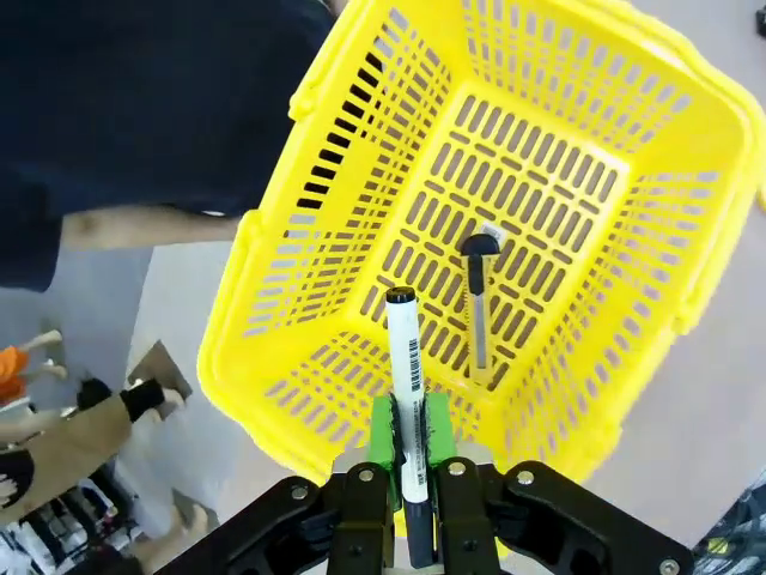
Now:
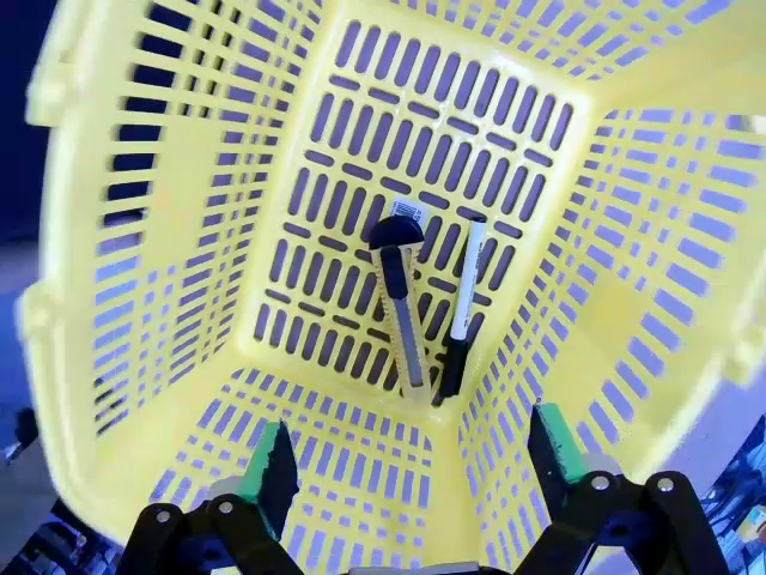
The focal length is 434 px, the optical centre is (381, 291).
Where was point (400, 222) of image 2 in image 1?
[485, 238]
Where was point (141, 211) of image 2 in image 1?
[325, 188]
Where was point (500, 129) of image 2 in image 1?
[563, 183]
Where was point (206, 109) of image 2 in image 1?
[374, 137]
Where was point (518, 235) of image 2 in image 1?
[569, 261]
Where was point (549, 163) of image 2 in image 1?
[597, 211]
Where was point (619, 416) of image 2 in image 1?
[610, 365]
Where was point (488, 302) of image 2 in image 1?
[541, 310]
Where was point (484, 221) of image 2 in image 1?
[545, 247]
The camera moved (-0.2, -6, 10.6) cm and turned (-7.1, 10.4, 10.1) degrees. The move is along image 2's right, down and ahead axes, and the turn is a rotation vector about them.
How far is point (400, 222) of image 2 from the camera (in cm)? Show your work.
In image 1: (485, 238)
Lens distortion: small
With the camera's turn undone = (485, 238) rotated by (7.1, -10.4, -10.1) degrees = (391, 174)
Parallax in y = 174 - 222 = -48 px
Pixels from centre = 174 - 291 = -117 px
Depth = (focal length * move down - pixels from centre * move ahead) / parallax = (434 * (-6) - (-117) * 10.6) / (-48) = (-2604 - (-1240.2)) / (-48) = -1363.8 / (-48) = 28.4 cm
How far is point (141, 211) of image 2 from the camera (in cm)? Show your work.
In image 1: (325, 188)
Lens distortion: too large to triangulate
Depth by eye ≈ 16.9 cm
